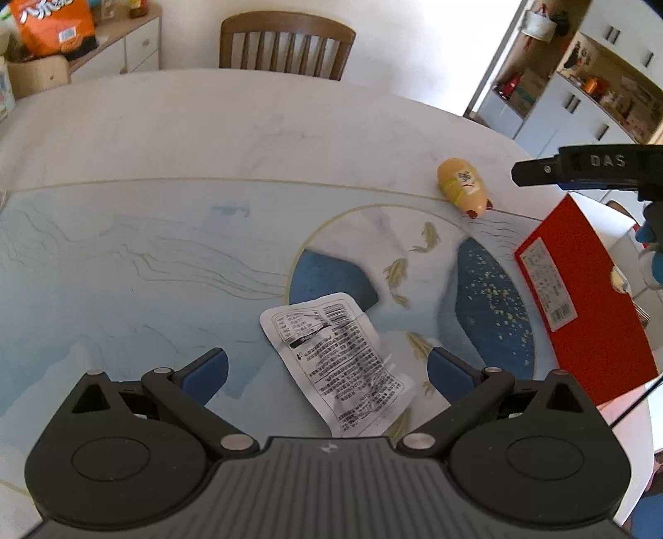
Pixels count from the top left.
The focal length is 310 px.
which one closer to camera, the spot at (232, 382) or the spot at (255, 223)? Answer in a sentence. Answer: Between the spot at (232, 382) and the spot at (255, 223), the one more in the foreground is the spot at (232, 382).
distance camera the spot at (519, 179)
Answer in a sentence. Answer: The camera depth at the spot at (519, 179) is 19.4 centimetres.
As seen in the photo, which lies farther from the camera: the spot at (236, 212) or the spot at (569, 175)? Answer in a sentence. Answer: For the spot at (236, 212) versus the spot at (569, 175), the deeper object is the spot at (236, 212).
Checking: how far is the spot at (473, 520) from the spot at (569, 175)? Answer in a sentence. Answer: A string stretched from the spot at (473, 520) to the spot at (569, 175) would measure 18.1 centimetres.
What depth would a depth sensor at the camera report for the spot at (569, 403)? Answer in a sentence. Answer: The distance between the lens and the spot at (569, 403) is 6.5 centimetres.
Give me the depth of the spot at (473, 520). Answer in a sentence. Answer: The spot at (473, 520) sits 3.5 centimetres from the camera.
